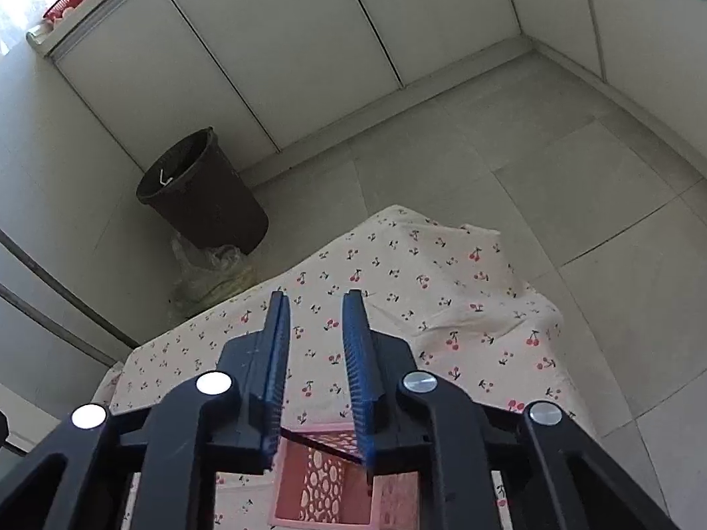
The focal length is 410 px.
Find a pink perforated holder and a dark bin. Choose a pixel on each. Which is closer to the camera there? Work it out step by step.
Pink perforated holder: pixel (319, 493), depth ≈ 25.7 cm
Dark bin: pixel (194, 187), depth ≈ 92.5 cm
Comparison: 25.7 < 92.5
Answer: pink perforated holder
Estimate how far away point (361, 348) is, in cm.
8.8
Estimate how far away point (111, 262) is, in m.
0.924
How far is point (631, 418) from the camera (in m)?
0.372
